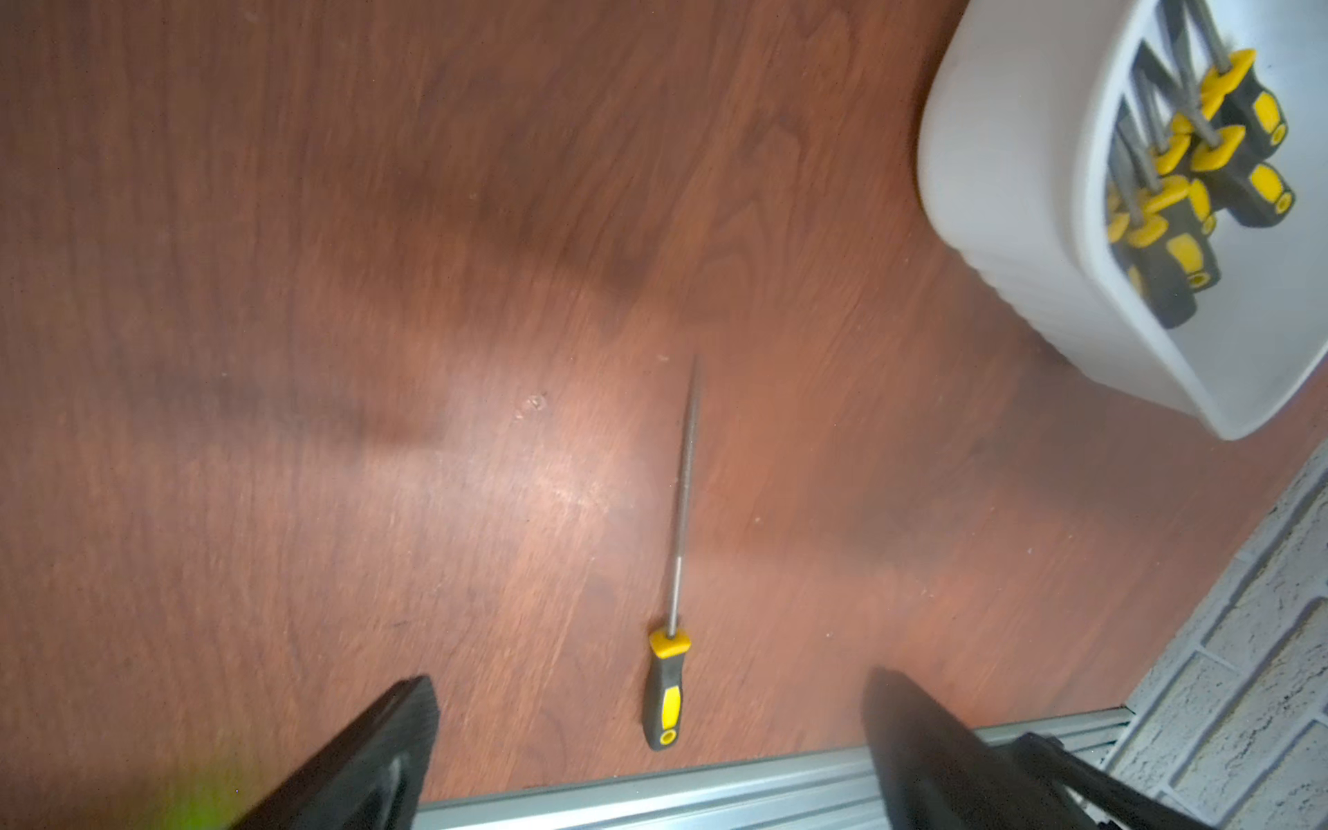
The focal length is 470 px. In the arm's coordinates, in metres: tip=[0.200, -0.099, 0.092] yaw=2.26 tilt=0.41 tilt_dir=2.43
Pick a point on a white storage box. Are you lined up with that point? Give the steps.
White storage box: pixel (1030, 84)
Spot straight below the gripper: (561, 490)
Offset right in the picture: about 0.122 m
Offset up in the picture: about 0.113 m
Picture right, in the arm's axes = (cos(yaw), sin(yaw)) = (cos(2.26), sin(2.26)) = (-0.636, 0.772)
Picture up, in the arm's axes = (-sin(yaw), cos(yaw)) = (-0.772, -0.636)
Move = offset right * picture right + offset up * picture up = 0.122 * (-0.636, 0.772) + 0.113 * (-0.772, -0.636) = (-0.165, 0.022) m
Target = tip + move = (0.200, -0.099) + (-0.165, 0.022) = (0.035, -0.077) m
Distance to move = sqrt((-0.165)^2 + 0.022^2) = 0.166 m
Lined up (within 0.02 m)? 0.166 >= 0.02, so no
